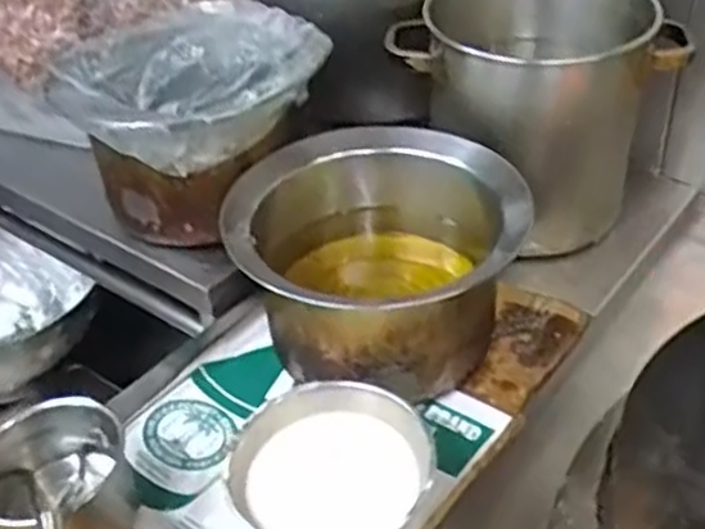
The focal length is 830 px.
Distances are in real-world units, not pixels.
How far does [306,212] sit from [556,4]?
1.243ft

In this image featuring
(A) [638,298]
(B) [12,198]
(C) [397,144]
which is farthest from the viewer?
(B) [12,198]

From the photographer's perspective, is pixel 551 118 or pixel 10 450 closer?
pixel 10 450

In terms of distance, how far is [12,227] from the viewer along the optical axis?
1547mm

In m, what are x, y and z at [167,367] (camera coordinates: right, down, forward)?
(-0.186, 0.104, 0.851)

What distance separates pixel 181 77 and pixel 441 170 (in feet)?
0.987

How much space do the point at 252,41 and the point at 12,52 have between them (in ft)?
1.014

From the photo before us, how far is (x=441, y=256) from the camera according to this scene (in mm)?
895

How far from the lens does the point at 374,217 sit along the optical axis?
35.26 inches

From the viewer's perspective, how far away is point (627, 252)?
994 millimetres

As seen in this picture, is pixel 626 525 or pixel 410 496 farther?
pixel 410 496

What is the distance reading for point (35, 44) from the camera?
3.211ft

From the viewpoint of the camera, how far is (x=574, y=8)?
0.951 meters

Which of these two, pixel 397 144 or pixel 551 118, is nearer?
pixel 397 144

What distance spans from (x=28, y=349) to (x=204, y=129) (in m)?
0.657

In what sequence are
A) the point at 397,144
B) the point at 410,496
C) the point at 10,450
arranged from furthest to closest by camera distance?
the point at 397,144 → the point at 10,450 → the point at 410,496

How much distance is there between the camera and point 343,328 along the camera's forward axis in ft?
2.452

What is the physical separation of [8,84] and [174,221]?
1.153ft

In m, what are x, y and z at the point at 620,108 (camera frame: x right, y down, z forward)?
(0.297, -0.173, 0.911)

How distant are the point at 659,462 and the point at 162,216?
1.858ft

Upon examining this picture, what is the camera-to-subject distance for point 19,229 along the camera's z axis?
155.2 centimetres

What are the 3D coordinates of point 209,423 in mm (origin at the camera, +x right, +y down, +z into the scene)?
(-139, 155, 824)

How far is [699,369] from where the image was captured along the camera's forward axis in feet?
2.009
